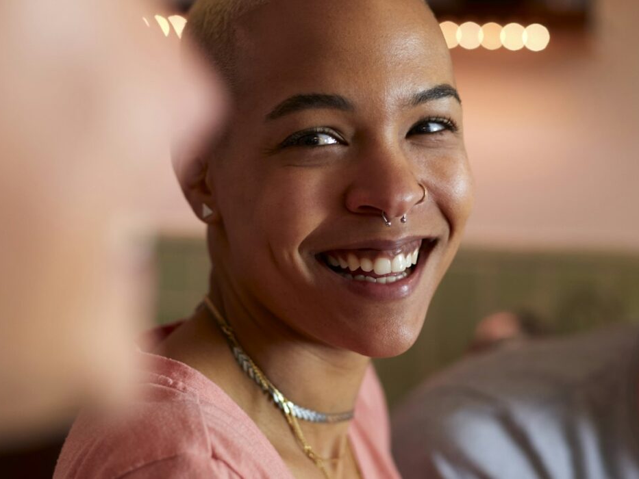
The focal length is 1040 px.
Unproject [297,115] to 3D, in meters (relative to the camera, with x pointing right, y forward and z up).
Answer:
(-0.02, 0.82, 0.10)

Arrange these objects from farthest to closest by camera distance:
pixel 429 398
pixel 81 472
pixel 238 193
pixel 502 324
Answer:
pixel 502 324 → pixel 429 398 → pixel 238 193 → pixel 81 472

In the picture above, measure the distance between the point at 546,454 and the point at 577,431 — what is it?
0.25 feet

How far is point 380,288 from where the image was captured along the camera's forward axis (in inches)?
32.8

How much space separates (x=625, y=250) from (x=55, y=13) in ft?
7.78

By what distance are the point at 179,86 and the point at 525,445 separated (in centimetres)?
137

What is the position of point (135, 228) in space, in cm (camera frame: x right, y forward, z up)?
(-5, 26, 0)

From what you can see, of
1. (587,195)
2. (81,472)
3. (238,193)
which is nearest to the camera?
(81,472)

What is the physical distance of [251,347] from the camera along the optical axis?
929 mm

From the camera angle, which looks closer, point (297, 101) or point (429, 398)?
point (297, 101)

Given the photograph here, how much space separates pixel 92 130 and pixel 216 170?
0.65 metres

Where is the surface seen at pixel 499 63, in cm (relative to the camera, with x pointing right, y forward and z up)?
(49, 280, 48)

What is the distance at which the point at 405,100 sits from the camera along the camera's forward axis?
82 cm

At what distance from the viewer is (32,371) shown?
0.24 m

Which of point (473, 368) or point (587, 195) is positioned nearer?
point (473, 368)

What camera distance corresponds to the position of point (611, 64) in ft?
9.02

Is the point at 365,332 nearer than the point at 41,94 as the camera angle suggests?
No

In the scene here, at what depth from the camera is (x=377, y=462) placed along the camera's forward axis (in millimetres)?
1152

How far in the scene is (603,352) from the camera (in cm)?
174

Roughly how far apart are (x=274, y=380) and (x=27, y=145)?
2.34ft

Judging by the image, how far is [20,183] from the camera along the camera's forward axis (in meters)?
0.23

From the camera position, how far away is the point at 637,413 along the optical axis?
1622mm

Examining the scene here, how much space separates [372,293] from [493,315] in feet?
5.44
